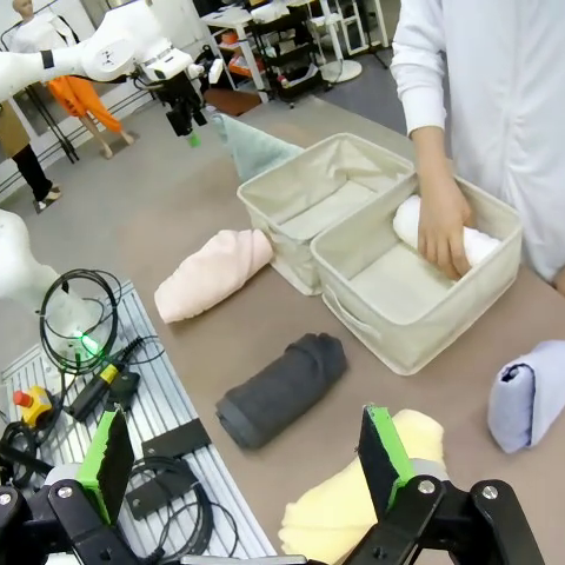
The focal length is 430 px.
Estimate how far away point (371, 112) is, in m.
2.692
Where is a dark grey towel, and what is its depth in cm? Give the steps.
Location: (257, 409)
Edge pixels: (229, 432), (341, 342)
Span in pixels = sqrt((341 - 229)**2 + (432 - 342)**2) = 144 px
True span ~ 20.9 cm
Depth = focal length * true span / span in pixels = 430 * 20.9 / 144 = 62.4 cm
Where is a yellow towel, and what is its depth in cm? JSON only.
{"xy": [331, 518], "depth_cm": 44.4}
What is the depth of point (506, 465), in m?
0.464
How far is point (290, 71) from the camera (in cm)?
303.7
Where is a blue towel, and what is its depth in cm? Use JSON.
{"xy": [532, 389], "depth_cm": 38.2}
